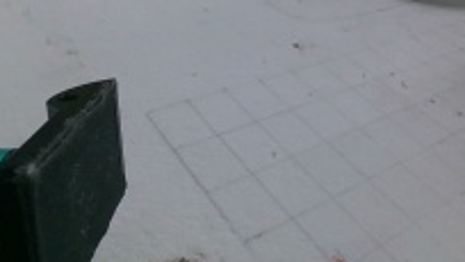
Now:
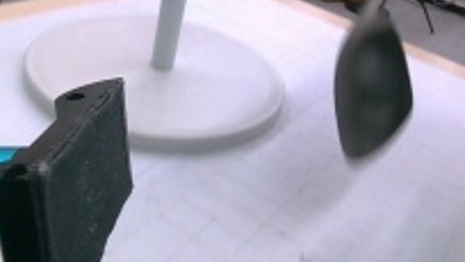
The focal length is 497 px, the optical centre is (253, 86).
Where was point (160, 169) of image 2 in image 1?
[405, 9]
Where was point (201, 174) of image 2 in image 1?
[444, 20]
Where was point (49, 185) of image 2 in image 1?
on the gripper
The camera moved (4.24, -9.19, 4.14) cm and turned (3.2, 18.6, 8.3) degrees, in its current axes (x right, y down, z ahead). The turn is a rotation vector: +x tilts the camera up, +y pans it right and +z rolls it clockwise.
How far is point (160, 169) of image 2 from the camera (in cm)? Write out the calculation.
In image 1: (405, 9)
Lens distortion: small
Corrected for the turn = (405, 9) rotated by (-3.2, -18.6, -8.3) degrees = (229, 31)
Disparity in y = 31 − 169 = -138 px
Pixels from centre = 31 − 86 = -55 px
Depth = (focal length × move down − pixels from centre × move ahead) ÷ disparity = (497 × (-9.19) − (-55) × 4.14) ÷ (-138) = (-4567.43 − (-227.7)) ÷ (-138) = -4339.73 ÷ (-138) = 31.4 cm
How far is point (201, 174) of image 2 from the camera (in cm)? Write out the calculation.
In image 1: (444, 20)
Lens distortion: small
Corrected for the turn = (444, 20) rotated by (-3.2, -18.6, -8.3) degrees = (265, 38)
Disparity in y = 38 − 174 = -136 px
Pixels from centre = 38 − 86 = -48 px
Depth = (focal length × move down − pixels from centre × move ahead) ÷ disparity = (497 × (-9.19) − (-48) × 4.14) ÷ (-136) = (-4567.43 − (-198.72)) ÷ (-136) = -4368.71 ÷ (-136) = 32.1 cm
